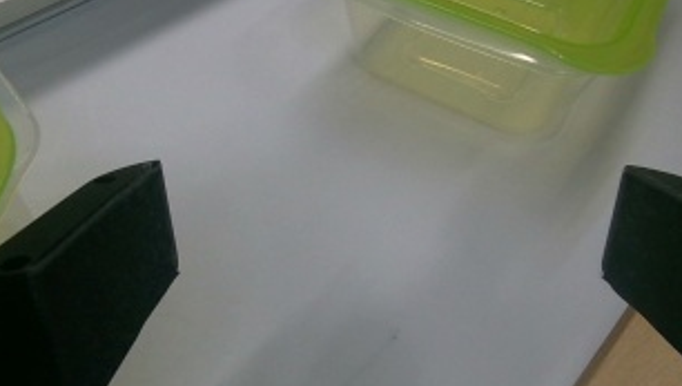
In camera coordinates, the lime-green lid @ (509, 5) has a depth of 225 mm.
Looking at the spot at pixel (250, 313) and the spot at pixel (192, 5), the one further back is the spot at pixel (192, 5).
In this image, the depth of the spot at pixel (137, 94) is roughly 193 mm.
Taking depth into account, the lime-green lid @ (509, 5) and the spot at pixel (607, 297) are 145 mm apart.
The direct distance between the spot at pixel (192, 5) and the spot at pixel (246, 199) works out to 114 mm.
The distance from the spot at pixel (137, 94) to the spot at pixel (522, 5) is 176 mm.
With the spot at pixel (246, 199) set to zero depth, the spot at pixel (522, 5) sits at 61 mm.
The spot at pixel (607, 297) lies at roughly 144 mm from the camera.
